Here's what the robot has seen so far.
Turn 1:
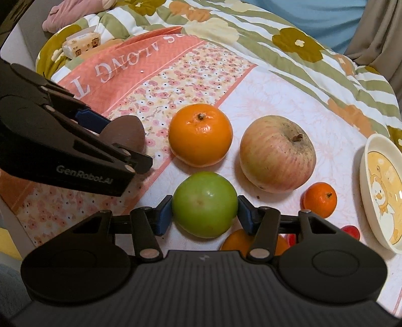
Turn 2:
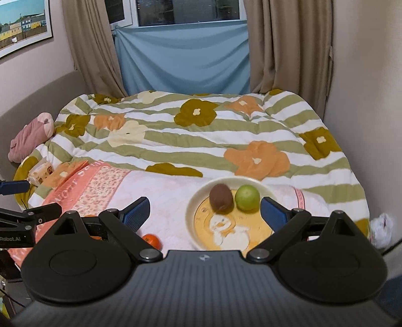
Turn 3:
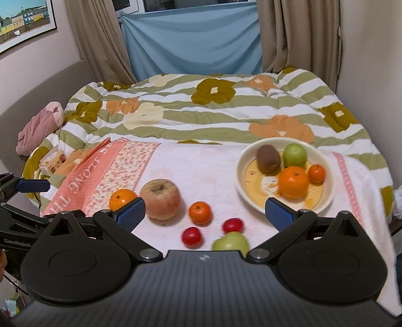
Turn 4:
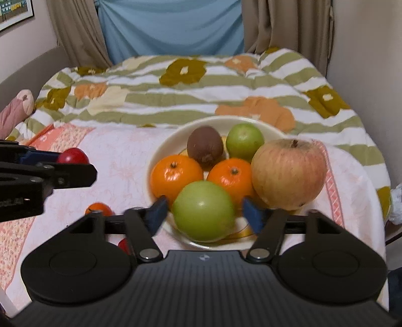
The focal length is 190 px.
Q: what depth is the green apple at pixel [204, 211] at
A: 12.7 centimetres
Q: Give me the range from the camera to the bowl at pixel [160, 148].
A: 25.0 centimetres
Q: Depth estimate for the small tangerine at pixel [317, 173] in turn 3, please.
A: 30.2 centimetres
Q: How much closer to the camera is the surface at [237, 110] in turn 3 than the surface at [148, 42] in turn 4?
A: 39.7 centimetres
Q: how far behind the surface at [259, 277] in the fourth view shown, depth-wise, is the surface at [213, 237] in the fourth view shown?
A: 8.4 centimetres
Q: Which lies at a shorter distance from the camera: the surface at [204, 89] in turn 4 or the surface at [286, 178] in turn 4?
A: The surface at [286, 178] in turn 4
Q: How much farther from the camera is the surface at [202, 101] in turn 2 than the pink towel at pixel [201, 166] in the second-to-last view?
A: 68.9 centimetres
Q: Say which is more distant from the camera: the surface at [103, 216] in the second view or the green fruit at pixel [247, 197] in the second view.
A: The green fruit at pixel [247, 197] in the second view
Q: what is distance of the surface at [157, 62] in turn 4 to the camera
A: 98.6 centimetres
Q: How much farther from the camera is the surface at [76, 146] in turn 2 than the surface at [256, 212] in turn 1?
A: 84.0 centimetres
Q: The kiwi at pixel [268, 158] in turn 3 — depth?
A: 34.1 centimetres
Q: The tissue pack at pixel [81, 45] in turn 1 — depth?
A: 49.8 centimetres
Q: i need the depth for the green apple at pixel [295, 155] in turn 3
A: 32.6 centimetres
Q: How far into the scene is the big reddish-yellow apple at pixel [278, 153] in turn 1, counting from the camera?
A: 13.4 centimetres
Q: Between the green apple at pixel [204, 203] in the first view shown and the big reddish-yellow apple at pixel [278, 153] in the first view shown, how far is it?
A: 6.7 centimetres
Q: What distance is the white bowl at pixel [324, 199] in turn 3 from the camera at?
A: 27.0 centimetres
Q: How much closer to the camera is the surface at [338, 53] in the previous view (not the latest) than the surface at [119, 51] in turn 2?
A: 41.8 centimetres
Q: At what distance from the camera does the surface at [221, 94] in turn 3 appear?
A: 94.6 centimetres
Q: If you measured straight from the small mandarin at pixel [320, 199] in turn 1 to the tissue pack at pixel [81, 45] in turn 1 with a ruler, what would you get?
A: 80.9 centimetres
